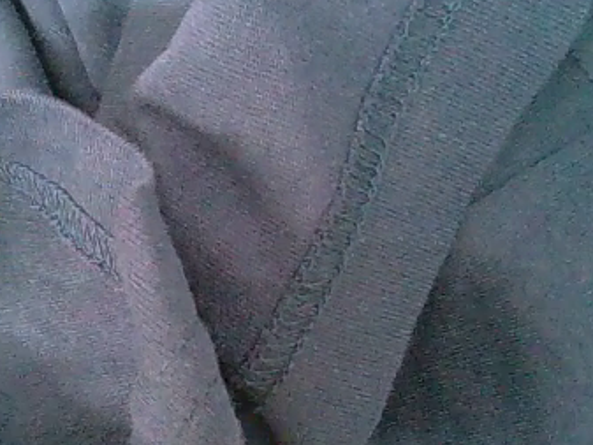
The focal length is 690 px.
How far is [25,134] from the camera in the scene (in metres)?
0.115

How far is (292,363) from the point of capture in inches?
4.14

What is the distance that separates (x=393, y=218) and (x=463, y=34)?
0.098ft

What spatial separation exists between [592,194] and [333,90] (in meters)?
0.051

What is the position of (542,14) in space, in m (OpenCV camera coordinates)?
(0.037, -0.032, 0.114)

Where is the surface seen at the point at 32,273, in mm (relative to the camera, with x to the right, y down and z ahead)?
(-47, 9, 118)

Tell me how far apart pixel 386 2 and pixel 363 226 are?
0.110 feet

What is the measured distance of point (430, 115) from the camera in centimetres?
11.1

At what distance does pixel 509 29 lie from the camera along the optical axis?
0.113 metres

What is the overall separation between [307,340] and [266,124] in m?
0.033

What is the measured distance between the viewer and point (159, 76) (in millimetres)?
111

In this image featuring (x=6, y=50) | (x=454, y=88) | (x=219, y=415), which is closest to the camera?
(x=219, y=415)

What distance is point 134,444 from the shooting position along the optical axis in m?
0.106

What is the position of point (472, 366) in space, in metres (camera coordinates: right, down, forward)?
(0.030, 0.025, 0.123)

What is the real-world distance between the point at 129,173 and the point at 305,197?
2.9cm

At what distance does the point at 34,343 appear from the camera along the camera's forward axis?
117 mm

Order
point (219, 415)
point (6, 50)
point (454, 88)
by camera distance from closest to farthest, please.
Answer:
point (219, 415) < point (454, 88) < point (6, 50)

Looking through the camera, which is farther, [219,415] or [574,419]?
[574,419]

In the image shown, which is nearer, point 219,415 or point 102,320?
point 219,415

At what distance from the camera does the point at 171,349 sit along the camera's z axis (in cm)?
9.7

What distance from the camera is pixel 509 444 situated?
0.393 feet

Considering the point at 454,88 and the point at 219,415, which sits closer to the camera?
the point at 219,415

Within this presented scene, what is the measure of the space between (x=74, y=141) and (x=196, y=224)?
2.6 cm
